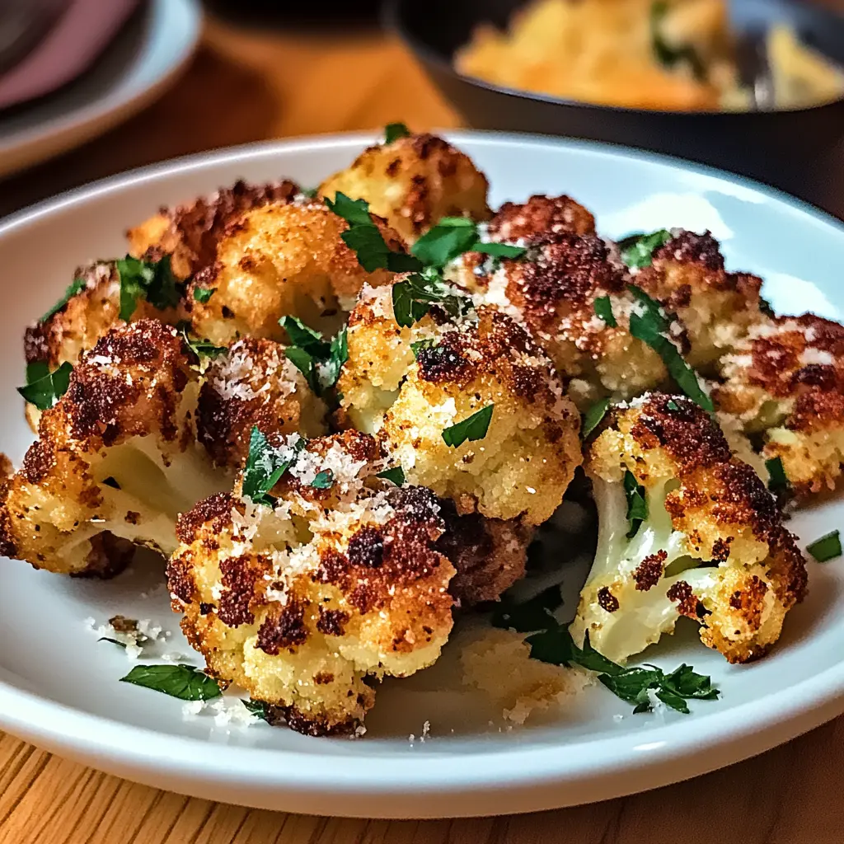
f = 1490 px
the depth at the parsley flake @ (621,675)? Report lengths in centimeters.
26.1 cm
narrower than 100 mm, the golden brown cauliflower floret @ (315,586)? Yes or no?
yes
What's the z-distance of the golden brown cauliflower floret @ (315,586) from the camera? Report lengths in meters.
0.251 m
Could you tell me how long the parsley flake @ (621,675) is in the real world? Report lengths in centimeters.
3.4 cm
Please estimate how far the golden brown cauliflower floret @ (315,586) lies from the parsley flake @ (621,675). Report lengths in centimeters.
5.6 cm
